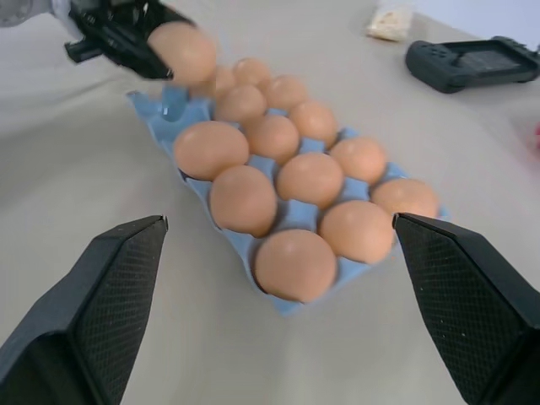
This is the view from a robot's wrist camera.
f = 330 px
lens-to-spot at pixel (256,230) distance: 0.194 m
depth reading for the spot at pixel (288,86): 0.288 m
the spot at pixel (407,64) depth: 0.450 m
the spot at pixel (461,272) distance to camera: 0.069 m
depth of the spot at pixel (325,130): 0.258 m
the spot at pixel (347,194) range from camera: 0.216 m
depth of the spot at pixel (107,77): 0.360 m
